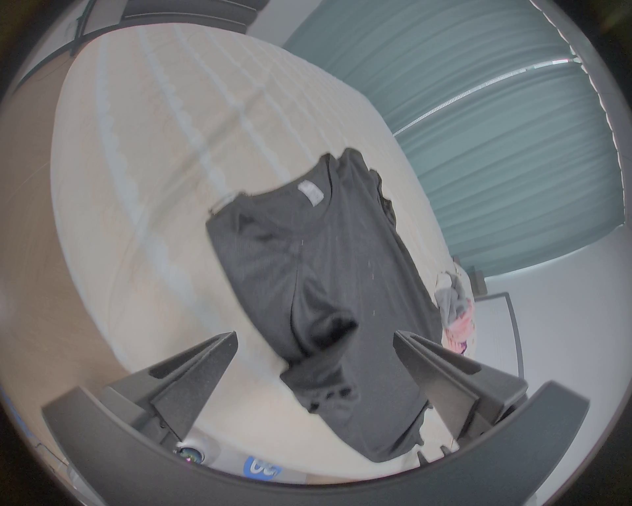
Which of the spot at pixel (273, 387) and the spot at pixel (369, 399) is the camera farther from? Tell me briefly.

That would be the spot at pixel (369, 399).

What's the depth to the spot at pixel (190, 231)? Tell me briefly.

I'd estimate 11.2 cm.

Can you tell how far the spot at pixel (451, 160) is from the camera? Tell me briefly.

It's 107.1 cm away.

